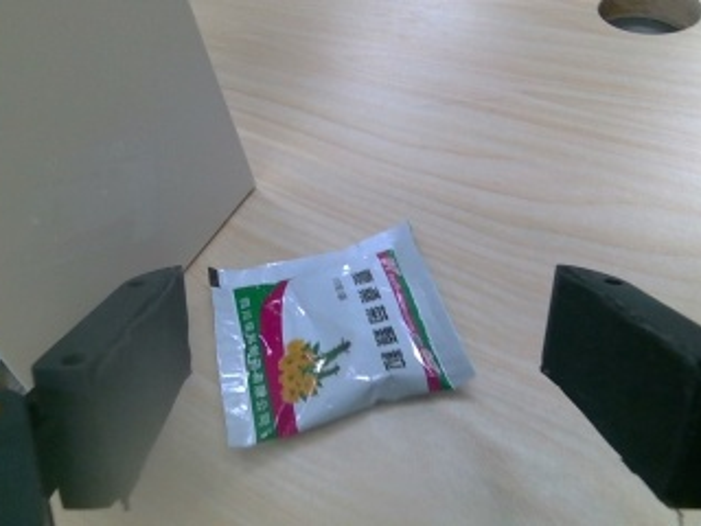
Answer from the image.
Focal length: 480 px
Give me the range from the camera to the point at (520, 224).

Roughly 0.193 m from the viewpoint.

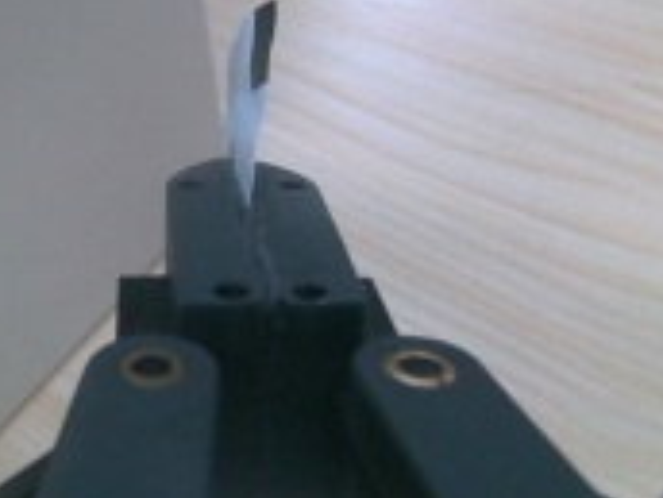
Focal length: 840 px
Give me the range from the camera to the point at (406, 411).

Roughly 0.069 m from the viewpoint.

